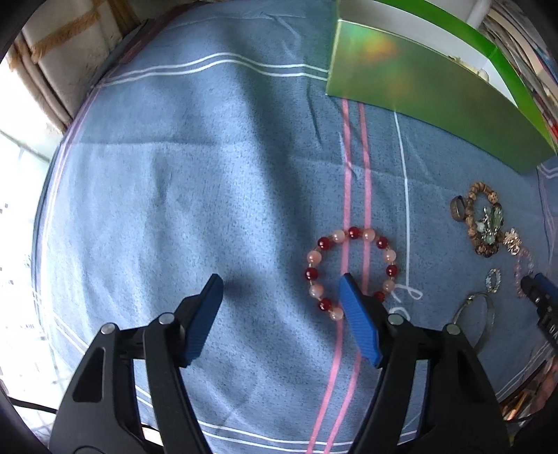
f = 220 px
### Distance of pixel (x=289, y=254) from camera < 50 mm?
no

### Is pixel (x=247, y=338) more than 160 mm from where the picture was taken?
no

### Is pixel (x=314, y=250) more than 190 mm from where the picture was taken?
no

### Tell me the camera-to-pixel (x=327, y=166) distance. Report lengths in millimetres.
139 mm

